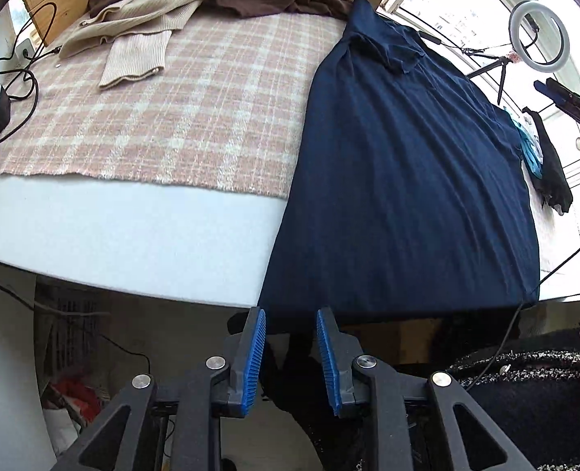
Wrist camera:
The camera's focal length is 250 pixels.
Operator: How far from the spot at pixel (373,90) is the spot at pixel (137,153)? (Unit: cm) No need to be exact.
Robot: 25 centimeters.
Operator: Is the spot at pixel (339,335) more in the foreground than the spot at pixel (137,153)? Reply YES or NO.
Robot: YES.
Operator: Could you tell me how far apart the spot at pixel (329,76) and the spot at pixel (488,181) really are? (Unit: cm) No need to be exact.
Robot: 28 centimeters.
